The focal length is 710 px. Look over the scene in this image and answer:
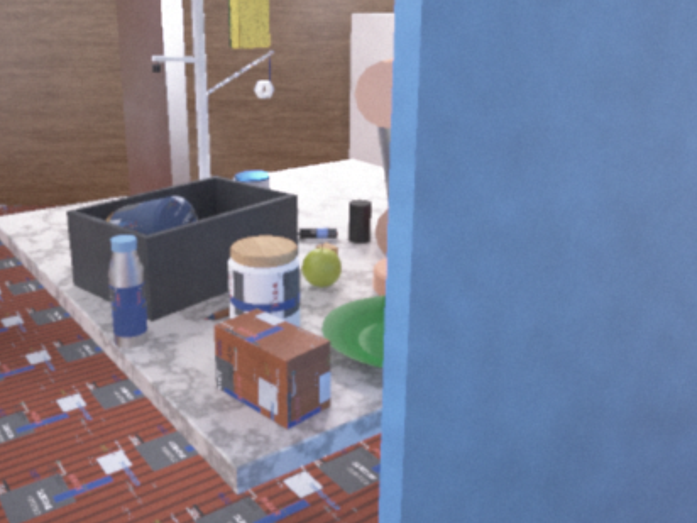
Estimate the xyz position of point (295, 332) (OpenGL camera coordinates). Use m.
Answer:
(-0.058, -0.075, -0.761)

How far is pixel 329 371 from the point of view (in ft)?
2.480

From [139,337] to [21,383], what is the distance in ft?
6.120

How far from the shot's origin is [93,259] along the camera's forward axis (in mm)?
1015

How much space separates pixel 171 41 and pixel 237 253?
1.518m

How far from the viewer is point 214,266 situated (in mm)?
1027

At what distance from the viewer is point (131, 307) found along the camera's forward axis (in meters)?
0.866

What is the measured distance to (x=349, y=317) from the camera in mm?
957

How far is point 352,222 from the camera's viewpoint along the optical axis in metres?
1.277

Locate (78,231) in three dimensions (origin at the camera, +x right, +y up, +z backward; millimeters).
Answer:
(-400, 44, -1022)

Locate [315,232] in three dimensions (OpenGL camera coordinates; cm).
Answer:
(-6.1, 5.3, -129.5)

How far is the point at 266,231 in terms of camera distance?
1.099 m

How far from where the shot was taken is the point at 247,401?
2.508ft

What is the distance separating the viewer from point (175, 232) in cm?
95.3

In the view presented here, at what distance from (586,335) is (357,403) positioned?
307 millimetres

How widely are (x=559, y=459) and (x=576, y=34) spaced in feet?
1.027

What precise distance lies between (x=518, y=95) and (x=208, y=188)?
88.6 centimetres
